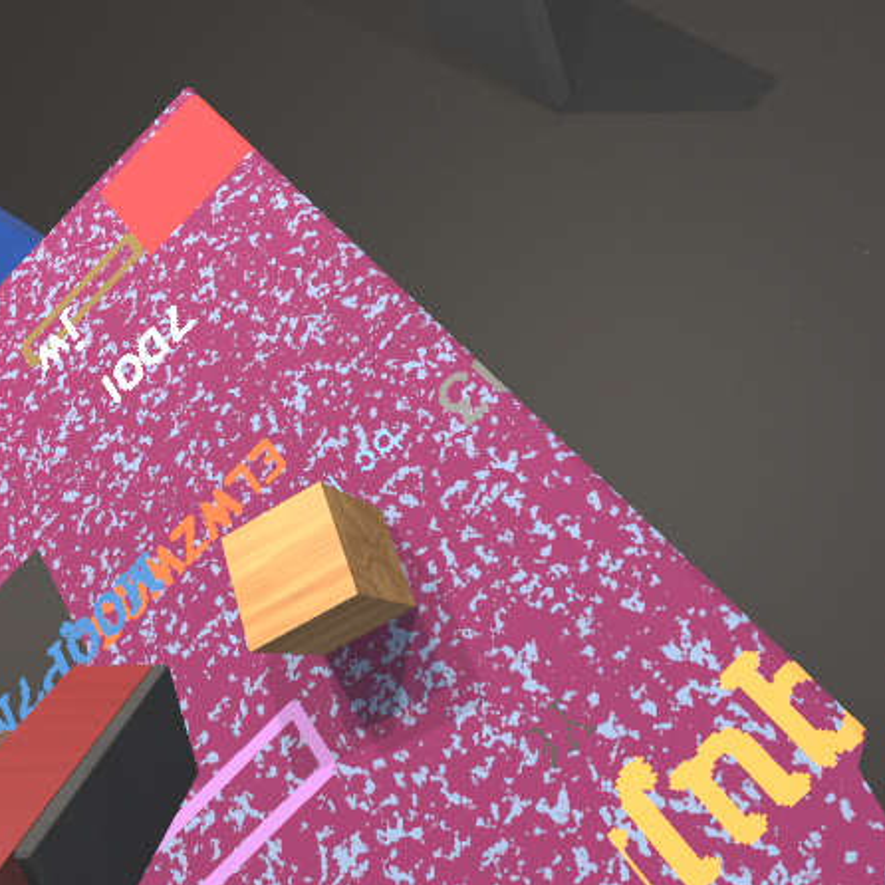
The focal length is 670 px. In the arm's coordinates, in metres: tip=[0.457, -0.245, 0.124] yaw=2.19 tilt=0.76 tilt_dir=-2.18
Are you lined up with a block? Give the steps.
Block: at (316, 574)
Spot straight below the gripper: (597, 702)
Error right in the picture ≈ -0.054 m
Error up in the picture ≈ 0.026 m
Picture right, in the arm's axes = (cos(yaw), sin(yaw)) = (cos(2.19), sin(2.19)) = (-0.580, 0.814)
Picture up, in the arm's axes = (-sin(yaw), cos(yaw)) = (-0.814, -0.580)
Move = error right × picture right + error up × picture up = -0.054 × (-0.580, 0.814) + 0.026 × (-0.814, -0.580) = (0.010, -0.059) m
Goal = tip + move = (0.457, -0.245) + (0.010, -0.059) = (0.467, -0.304) m
Length of the move = √(0.010² + (-0.059)²) = 0.060 m
Lined up (within 0.02 m)? 0.060 ≥ 0.02, so no
